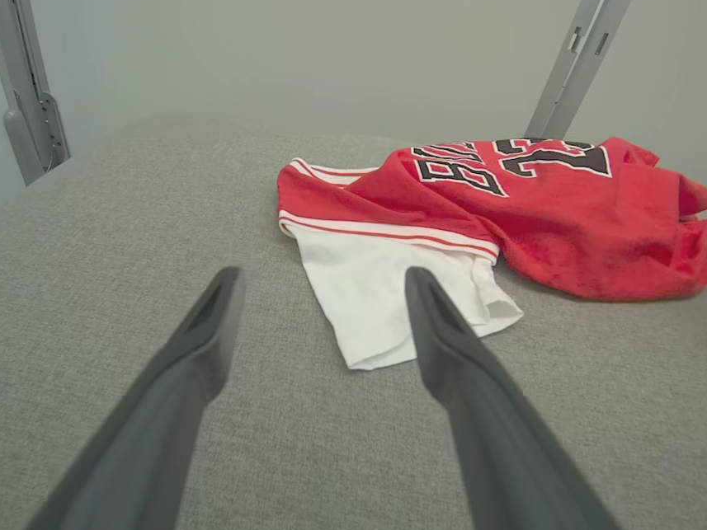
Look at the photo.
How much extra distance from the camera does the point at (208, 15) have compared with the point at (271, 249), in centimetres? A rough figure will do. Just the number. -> 40
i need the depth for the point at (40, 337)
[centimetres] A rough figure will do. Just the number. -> 20
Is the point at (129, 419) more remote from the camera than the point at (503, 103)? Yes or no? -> no
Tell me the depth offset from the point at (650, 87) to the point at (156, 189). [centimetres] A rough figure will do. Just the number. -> -42
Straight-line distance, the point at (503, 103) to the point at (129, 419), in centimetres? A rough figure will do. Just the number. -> 83
